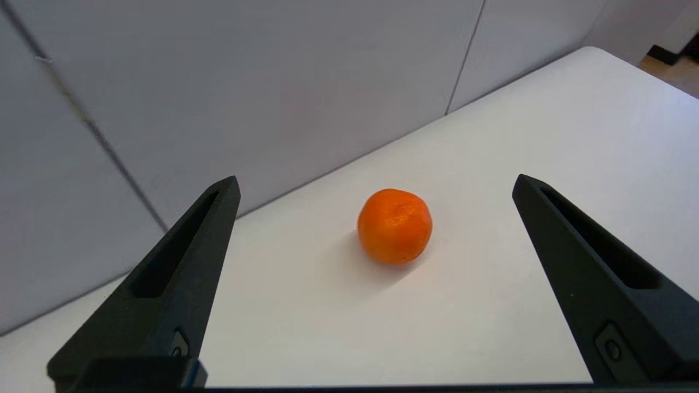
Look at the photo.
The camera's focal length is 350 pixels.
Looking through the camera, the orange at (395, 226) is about 33.3 cm away.
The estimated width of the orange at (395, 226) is 7.4 cm.
